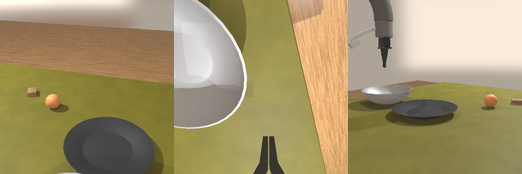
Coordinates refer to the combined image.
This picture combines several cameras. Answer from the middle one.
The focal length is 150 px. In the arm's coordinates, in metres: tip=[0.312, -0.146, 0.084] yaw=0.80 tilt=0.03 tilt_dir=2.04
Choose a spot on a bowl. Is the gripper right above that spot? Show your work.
Bowl: pixel (179, 60)
Going straight down, the gripper lands at: (267, 77)
Offset right in the image ≈ -0.125 m
Offset up in the image ≈ 0.031 m
Image right, in the arm's axes = (cos(yaw), sin(yaw)) = (cos(0.80), sin(0.80)) = (0.697, 0.717)
Image up, in the arm's axes = (-sin(yaw), cos(yaw)) = (-0.717, 0.697)
Move = offset right × image right + offset up × image up = -0.125 × (0.697, 0.717) + 0.031 × (-0.717, 0.697) = (-0.109, -0.068) m
Goal = tip + move = (0.312, -0.146) + (-0.109, -0.068) = (0.203, -0.214) m
Length of the move = √((-0.109)² + (-0.068)²) = 0.128 m
Lined up (within 0.02 m)? 0.128 ≥ 0.02, so no
